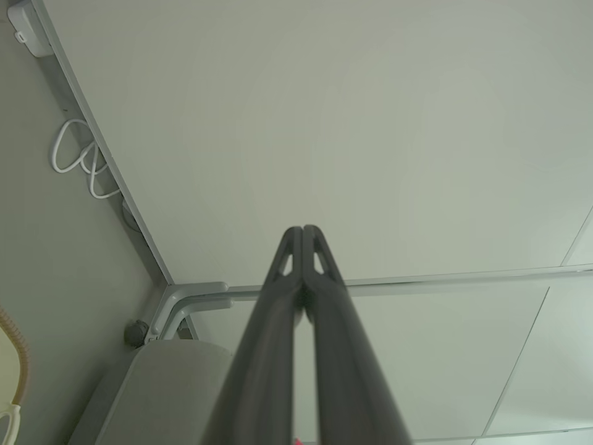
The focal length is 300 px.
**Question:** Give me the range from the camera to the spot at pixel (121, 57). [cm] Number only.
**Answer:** 57.5

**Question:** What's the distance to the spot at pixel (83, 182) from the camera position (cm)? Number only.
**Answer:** 71.8

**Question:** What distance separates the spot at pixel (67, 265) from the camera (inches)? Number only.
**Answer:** 25.8

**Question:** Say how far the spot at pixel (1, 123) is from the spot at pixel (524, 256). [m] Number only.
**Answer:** 1.252

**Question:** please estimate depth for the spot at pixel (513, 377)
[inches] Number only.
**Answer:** 45.8

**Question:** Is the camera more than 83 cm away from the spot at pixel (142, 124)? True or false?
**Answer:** false

